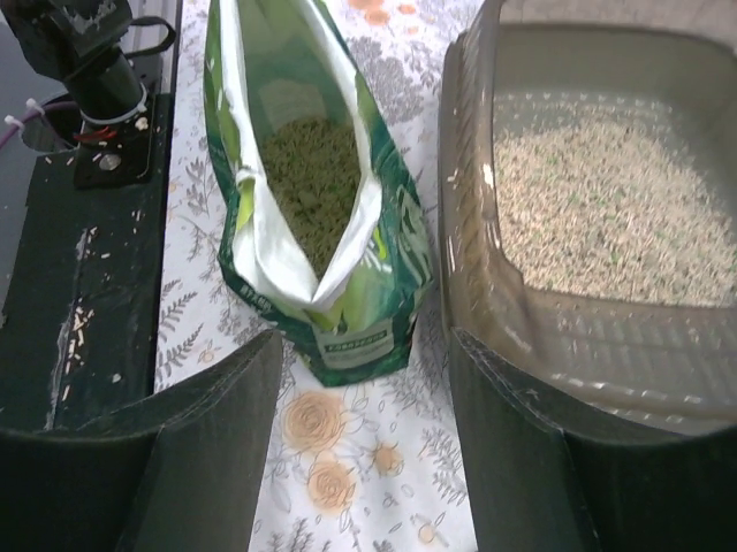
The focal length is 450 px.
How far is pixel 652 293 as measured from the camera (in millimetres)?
328

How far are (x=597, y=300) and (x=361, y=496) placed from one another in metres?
0.182

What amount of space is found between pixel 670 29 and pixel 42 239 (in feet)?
1.874

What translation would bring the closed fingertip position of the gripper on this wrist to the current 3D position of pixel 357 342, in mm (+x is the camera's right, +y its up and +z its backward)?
(-5, -17, -116)

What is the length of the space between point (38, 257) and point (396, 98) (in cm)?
35.8

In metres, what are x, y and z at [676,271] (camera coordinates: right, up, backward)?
(0.229, 0.007, -0.333)

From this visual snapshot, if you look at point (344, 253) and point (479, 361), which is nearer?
point (479, 361)

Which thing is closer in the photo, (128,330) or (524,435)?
(524,435)

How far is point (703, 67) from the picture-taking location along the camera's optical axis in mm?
392

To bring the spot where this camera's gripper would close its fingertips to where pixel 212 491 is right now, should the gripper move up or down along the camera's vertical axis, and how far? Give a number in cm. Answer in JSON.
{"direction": "down", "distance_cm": 2.0}

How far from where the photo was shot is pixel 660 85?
0.419 meters

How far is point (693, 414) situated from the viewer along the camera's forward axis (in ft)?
0.721

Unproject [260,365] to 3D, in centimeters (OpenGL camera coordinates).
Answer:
(-2.8, -2.2, -11.9)

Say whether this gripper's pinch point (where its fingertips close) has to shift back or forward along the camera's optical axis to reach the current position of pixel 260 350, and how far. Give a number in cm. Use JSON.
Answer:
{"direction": "back", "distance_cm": 2.8}

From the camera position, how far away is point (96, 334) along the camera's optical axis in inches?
13.48

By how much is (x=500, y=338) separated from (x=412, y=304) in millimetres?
51

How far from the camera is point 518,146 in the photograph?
413 millimetres

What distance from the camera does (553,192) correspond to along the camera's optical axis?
1.205ft

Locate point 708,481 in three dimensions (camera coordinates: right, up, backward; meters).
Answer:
(0.030, -0.018, -0.040)

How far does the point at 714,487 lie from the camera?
3.9cm

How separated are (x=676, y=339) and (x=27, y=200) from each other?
1.698 feet

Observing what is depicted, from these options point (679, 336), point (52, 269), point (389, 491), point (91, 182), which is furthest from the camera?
point (91, 182)

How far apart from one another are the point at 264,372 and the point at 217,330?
0.230 metres

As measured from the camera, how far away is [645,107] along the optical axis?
43.0cm

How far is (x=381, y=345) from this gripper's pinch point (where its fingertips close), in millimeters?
131

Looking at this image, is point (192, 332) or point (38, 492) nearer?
point (38, 492)

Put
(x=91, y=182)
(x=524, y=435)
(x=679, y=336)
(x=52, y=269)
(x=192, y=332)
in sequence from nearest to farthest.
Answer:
(x=524, y=435), (x=679, y=336), (x=192, y=332), (x=52, y=269), (x=91, y=182)
